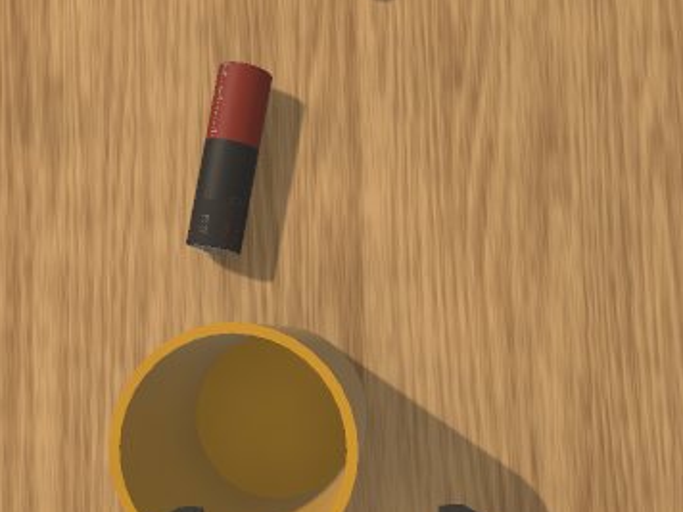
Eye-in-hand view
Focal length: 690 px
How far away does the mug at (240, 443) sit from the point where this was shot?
0.259 meters
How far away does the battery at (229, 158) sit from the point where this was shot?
0.254 meters
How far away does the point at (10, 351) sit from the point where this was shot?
0.273 meters
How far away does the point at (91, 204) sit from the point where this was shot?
0.277 meters
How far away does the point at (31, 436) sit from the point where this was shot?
0.268 meters
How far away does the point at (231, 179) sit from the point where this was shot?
0.254 meters
